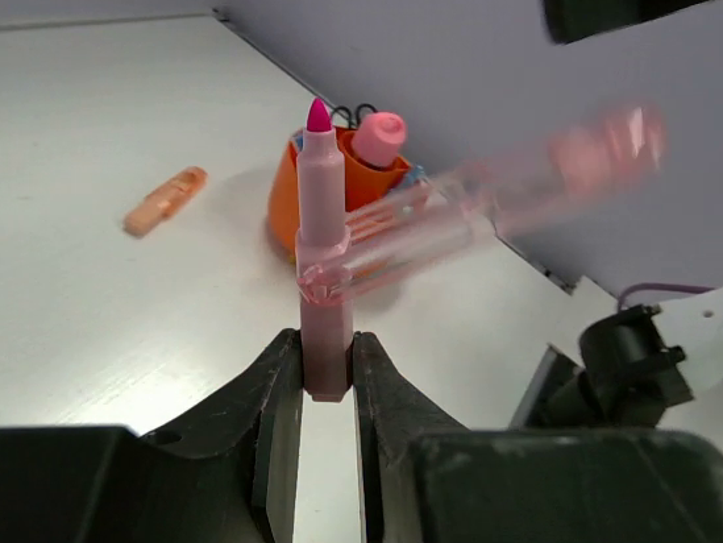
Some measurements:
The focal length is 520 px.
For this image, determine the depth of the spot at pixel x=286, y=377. around 0.103 m
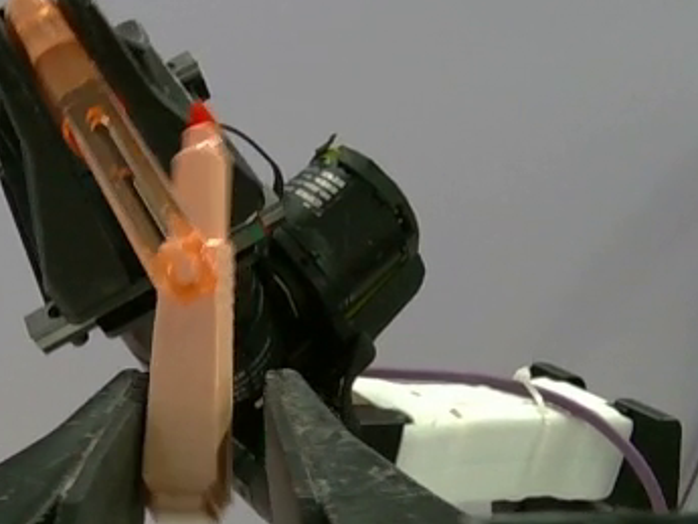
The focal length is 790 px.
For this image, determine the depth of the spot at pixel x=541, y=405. around 0.438 m
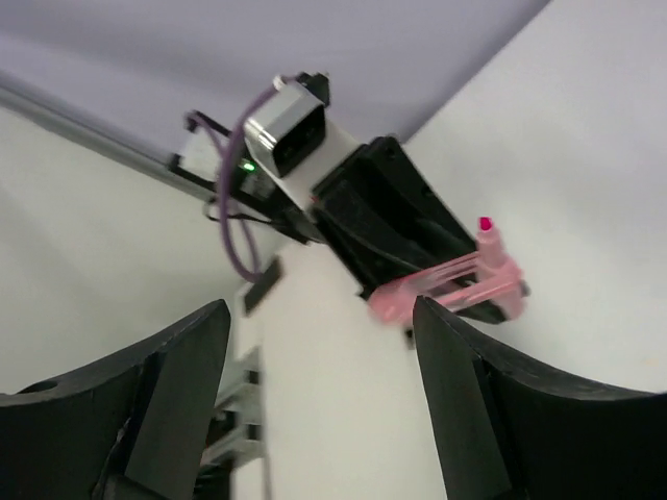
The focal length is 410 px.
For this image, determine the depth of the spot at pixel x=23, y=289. around 0.914 m
